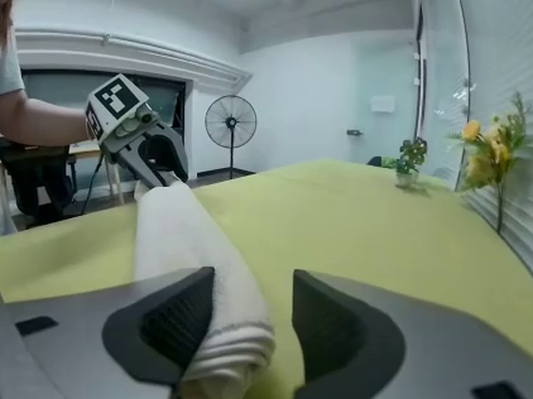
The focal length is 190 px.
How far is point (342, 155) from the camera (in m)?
2.557
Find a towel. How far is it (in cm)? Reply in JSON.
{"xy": [235, 344], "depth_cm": 7.3}
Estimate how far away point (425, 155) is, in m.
0.506
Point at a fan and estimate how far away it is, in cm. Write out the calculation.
Position in the image: (229, 116)
Edges: (216, 143), (255, 123)
Size in pixels = √((255 − 216)² + (143 − 123)²) = 44 px
Real size ≈ 68.8 cm
Depth = focal length × real size / size in pixels = 190 × 68.8 / 44 = 297.1 cm
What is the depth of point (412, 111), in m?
1.882
